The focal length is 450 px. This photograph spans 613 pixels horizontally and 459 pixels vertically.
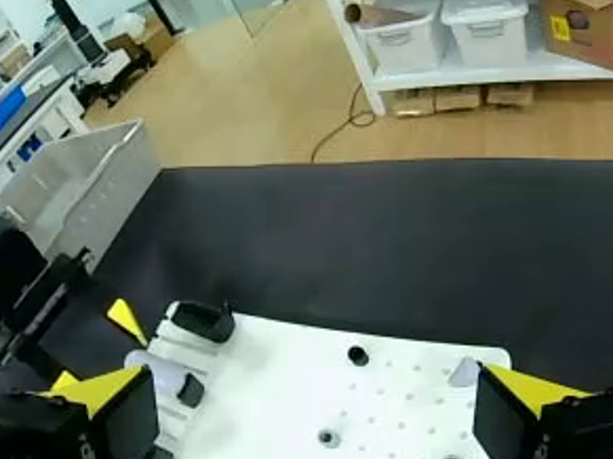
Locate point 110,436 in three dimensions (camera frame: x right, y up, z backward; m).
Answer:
(-0.040, -0.042, -0.076)

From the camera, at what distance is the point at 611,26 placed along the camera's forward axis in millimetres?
1057

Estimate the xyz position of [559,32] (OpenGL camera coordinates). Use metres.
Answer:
(0.866, 0.680, -1.251)

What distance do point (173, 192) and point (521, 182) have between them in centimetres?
40.9

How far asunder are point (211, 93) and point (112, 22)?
7.631 feet

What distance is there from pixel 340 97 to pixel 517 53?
89.5cm

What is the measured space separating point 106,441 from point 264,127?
84.36 inches

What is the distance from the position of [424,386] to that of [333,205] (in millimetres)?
201

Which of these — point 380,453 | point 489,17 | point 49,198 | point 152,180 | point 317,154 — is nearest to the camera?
point 380,453

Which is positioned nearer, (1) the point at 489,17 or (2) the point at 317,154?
(1) the point at 489,17

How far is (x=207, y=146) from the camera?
7.394ft

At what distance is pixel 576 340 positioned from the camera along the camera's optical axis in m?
0.237

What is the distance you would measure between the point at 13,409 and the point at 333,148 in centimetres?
177.9

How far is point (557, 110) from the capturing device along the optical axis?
1.406m

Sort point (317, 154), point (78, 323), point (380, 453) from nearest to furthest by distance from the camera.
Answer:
point (380, 453) < point (78, 323) < point (317, 154)

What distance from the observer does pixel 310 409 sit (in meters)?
0.283

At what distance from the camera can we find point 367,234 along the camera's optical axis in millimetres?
371

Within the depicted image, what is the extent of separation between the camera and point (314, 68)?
2348 mm

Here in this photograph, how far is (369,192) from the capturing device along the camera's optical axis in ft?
1.329

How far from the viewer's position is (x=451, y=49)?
1561 millimetres

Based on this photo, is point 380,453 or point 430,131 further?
point 430,131

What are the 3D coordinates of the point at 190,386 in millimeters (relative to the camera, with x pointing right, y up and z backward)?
(-85, -115, -305)

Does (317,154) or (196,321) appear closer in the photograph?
(196,321)
